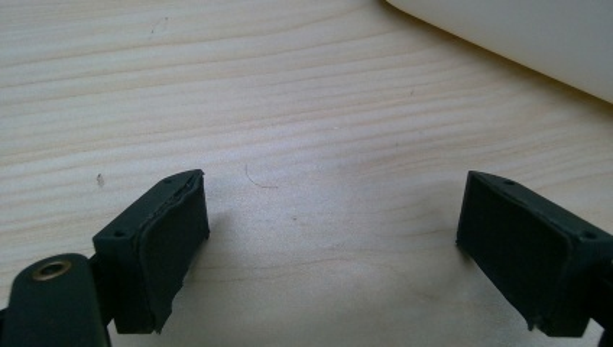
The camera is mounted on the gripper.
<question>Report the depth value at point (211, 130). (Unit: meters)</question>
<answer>0.119 meters</answer>
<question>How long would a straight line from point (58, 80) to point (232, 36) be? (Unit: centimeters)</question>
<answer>7.6 centimeters</answer>
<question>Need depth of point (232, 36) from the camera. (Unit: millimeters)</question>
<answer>145 millimeters</answer>
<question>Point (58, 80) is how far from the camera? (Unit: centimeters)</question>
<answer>13.3 centimeters</answer>
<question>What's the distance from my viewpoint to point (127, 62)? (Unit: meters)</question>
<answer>0.137 meters</answer>
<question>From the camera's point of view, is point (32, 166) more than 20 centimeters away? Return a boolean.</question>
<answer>False</answer>
